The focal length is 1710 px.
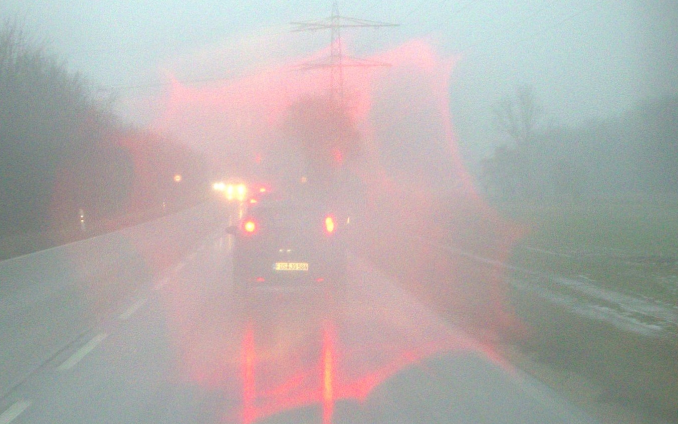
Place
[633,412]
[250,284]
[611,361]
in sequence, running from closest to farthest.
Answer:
1. [633,412]
2. [611,361]
3. [250,284]

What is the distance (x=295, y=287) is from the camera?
77.6 feet

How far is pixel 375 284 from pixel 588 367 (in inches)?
355

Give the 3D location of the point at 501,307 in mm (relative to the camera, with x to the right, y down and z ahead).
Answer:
(2061, 1205, 21768)

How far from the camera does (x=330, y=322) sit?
77.7 feet

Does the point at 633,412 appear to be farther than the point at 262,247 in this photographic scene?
No

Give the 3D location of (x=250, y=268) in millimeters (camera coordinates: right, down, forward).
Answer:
(-1220, 768, 23542)

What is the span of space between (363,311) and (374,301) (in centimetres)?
36

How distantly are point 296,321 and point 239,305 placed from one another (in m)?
0.82

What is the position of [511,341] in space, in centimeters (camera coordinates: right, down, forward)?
(185, 139, 1841)

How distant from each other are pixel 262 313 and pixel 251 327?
264mm

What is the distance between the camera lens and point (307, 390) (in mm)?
23681

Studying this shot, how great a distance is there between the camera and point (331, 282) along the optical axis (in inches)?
933

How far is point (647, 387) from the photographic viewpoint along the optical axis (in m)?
13.7

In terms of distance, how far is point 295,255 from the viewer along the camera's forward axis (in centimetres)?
2369

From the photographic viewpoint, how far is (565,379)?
14952mm

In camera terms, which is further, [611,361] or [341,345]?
[341,345]

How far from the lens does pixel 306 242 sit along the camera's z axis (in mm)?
23703

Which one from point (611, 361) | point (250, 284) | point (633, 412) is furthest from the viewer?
point (250, 284)

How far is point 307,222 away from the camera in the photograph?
23785 millimetres

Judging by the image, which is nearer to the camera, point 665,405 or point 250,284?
point 665,405

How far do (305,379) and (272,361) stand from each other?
1.73 feet

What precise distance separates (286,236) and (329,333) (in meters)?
1.46
